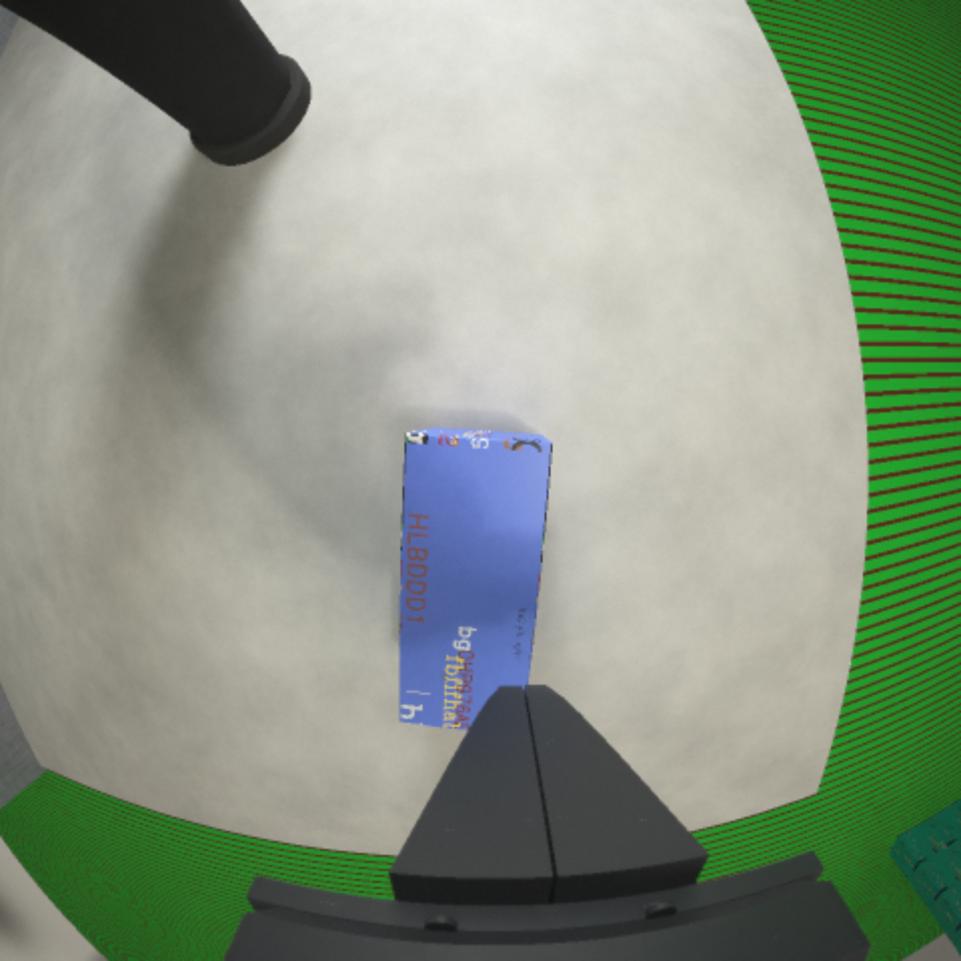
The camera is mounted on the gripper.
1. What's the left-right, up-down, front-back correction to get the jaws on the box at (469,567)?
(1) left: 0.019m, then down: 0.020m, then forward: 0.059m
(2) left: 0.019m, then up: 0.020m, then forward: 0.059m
2
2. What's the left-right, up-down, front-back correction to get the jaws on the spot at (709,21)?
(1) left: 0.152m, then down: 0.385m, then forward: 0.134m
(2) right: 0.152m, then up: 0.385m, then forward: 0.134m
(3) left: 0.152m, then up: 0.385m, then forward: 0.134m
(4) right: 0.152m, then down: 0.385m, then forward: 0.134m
2
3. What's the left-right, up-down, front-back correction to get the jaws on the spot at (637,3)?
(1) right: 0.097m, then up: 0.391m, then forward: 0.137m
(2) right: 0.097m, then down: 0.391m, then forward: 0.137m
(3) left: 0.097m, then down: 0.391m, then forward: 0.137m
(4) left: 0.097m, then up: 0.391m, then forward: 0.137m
1
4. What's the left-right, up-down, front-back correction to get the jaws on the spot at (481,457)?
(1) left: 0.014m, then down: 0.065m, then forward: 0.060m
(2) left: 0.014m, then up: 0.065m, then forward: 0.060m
2
